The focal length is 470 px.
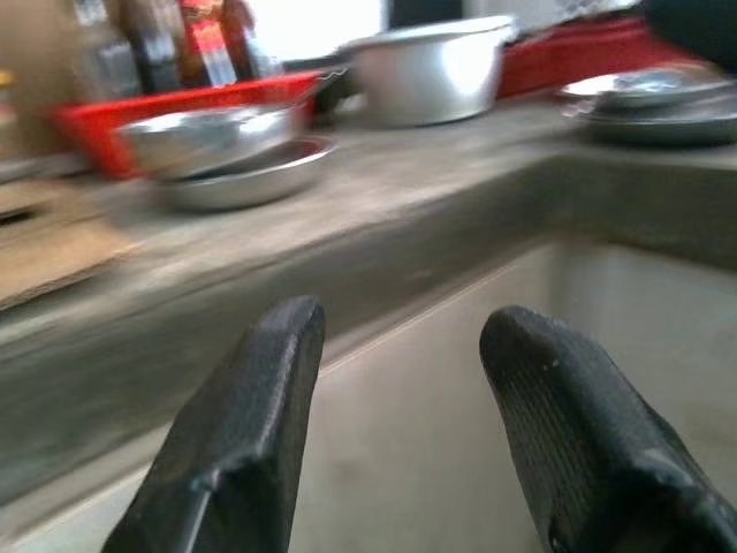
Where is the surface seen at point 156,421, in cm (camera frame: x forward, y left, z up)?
(26.5, 12.3, -8.2)

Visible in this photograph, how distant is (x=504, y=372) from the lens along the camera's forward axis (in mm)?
91

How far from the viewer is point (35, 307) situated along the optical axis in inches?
9.63

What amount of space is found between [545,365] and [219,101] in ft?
1.888

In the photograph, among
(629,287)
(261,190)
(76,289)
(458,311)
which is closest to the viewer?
(76,289)

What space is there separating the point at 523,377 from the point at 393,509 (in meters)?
0.416

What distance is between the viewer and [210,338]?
26.9 cm

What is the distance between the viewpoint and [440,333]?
1.328 ft

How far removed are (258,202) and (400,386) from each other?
7.50 inches

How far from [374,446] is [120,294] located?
24.1 centimetres

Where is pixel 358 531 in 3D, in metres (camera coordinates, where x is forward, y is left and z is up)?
(0.421, 0.013, -0.229)

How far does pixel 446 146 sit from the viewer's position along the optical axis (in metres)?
0.470

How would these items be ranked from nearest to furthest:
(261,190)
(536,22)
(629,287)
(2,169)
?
(261,190) → (629,287) → (2,169) → (536,22)

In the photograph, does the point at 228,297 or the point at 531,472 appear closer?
the point at 531,472

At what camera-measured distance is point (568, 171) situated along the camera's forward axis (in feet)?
1.451

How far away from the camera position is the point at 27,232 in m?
0.357

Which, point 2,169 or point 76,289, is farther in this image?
point 2,169

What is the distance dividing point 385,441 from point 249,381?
36.2 centimetres

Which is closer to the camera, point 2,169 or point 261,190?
point 261,190

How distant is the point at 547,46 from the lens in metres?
0.713

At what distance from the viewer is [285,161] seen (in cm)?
39.7

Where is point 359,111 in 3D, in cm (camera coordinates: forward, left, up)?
(72.8, 2.0, 25.8)

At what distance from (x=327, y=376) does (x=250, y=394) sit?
0.916 ft
